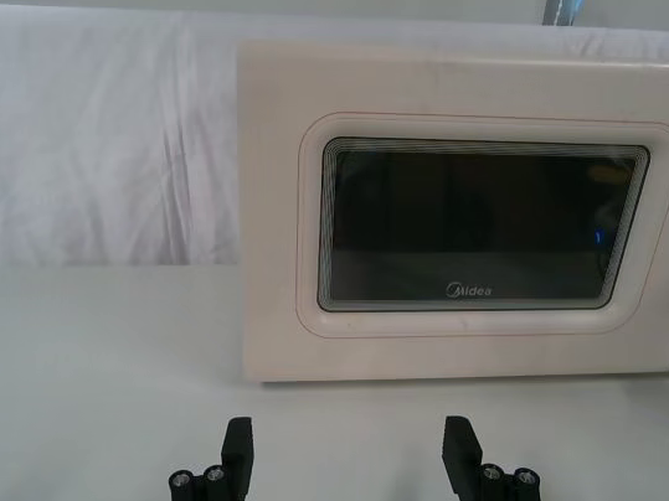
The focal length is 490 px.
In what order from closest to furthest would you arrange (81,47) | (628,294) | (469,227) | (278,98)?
(278,98) < (469,227) < (628,294) < (81,47)

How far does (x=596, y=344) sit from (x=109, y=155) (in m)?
0.598

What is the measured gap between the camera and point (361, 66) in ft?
0.973

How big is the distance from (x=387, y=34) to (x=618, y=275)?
1.358 feet

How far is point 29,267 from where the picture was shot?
1.993 feet

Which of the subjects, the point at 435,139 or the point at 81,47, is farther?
the point at 81,47

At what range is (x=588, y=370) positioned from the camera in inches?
15.92

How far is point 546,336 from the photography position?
0.386 meters

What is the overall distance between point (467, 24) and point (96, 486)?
65.1cm

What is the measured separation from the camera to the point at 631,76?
0.320 metres

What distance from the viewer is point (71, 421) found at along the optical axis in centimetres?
35.0

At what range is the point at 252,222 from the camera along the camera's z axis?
324 millimetres

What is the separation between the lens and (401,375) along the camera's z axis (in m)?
0.384

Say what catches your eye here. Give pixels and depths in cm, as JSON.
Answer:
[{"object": "door", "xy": [484, 227], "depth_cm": 35.3}]

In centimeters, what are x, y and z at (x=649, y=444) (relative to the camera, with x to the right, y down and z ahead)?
(22.3, 13.8, 34.8)

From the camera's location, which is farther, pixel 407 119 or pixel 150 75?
pixel 150 75

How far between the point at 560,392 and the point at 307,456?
21.5 cm

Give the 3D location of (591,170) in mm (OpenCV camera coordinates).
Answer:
(178, -55, 345)
